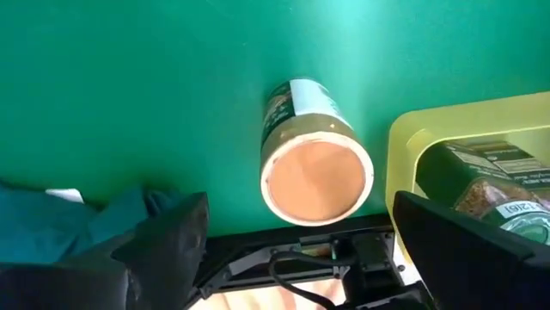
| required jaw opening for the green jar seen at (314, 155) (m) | 0.053 |
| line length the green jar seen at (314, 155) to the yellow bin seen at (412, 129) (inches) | 4.7 |
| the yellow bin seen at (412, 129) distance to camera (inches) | 8.7 |
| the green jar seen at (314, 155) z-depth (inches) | 5.6 |
